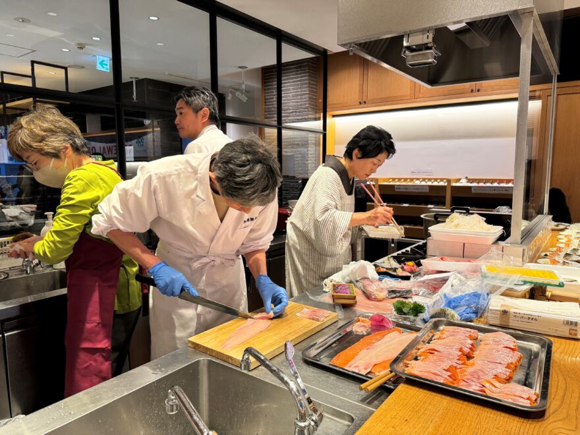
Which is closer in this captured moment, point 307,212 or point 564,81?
point 307,212

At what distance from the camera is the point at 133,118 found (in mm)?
3264

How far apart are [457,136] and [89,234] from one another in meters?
4.46

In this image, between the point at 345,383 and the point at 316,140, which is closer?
the point at 345,383

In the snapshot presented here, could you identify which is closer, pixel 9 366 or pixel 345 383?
pixel 345 383

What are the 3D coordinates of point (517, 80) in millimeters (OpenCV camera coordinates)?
(2335, -1413, 4129)

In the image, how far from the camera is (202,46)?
3.90m

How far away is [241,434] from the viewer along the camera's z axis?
1.14 meters

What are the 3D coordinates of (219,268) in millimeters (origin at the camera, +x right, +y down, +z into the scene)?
(-311, 224, 1765)

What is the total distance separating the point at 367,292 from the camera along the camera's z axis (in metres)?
1.71

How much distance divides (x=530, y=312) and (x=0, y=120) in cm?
297

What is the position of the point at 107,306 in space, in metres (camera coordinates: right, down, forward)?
(-0.85, 0.41, 1.86)

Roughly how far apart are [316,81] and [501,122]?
7.83 feet

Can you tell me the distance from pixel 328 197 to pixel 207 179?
2.79ft

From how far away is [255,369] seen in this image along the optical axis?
3.76ft

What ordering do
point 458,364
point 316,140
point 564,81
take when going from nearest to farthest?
point 458,364
point 564,81
point 316,140

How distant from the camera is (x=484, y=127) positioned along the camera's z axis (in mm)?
4789

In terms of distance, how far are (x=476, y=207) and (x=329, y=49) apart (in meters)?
2.64

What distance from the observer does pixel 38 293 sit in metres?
2.31

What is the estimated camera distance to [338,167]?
93.0 inches

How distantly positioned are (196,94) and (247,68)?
2.44 metres

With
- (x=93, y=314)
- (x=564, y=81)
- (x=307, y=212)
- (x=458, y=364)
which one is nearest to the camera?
(x=458, y=364)

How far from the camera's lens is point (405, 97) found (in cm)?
490
